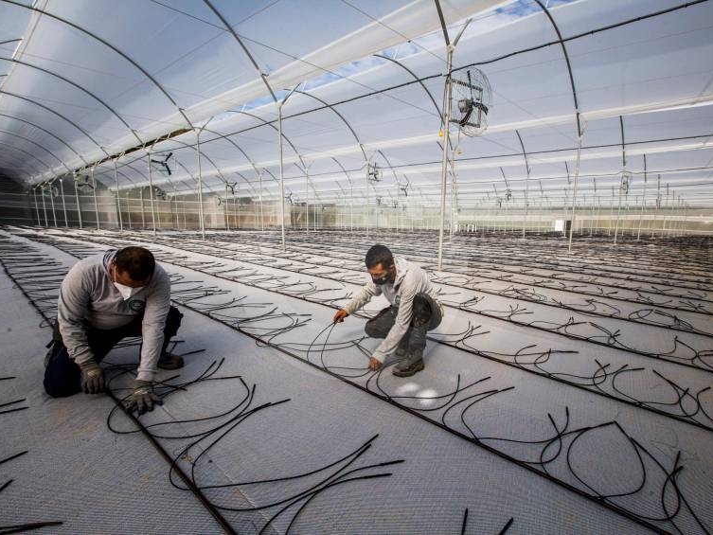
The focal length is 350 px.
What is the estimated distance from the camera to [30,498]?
5.09 feet

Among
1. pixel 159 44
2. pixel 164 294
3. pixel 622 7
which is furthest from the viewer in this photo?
pixel 159 44

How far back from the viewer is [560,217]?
3090 cm

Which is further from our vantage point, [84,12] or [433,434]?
[84,12]

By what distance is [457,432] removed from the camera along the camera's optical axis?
211 centimetres

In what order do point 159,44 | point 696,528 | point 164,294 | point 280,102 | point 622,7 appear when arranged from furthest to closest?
point 280,102
point 159,44
point 622,7
point 164,294
point 696,528

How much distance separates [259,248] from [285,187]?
56.9ft

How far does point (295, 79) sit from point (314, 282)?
16.3 feet

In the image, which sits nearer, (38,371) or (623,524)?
(623,524)

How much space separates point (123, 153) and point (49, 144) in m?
5.21

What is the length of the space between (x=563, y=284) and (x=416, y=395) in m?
5.53

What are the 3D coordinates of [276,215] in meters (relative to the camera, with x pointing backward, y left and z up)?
(-33.26, 7.80, 5.03)

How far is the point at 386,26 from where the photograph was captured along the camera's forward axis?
20.0 ft

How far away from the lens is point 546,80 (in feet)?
28.7

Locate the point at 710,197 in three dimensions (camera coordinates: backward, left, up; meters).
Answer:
(-28.91, -29.12, 5.76)

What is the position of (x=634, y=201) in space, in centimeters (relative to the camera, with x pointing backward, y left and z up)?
(-2999, -2383, 568)

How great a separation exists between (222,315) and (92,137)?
1575cm

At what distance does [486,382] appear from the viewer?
2.76 m

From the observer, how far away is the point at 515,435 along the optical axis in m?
2.11

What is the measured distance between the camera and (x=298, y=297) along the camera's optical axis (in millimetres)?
5361

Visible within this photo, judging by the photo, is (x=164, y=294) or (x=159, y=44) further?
(x=159, y=44)

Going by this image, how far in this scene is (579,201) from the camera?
1215 inches

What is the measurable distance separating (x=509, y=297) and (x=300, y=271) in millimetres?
4343
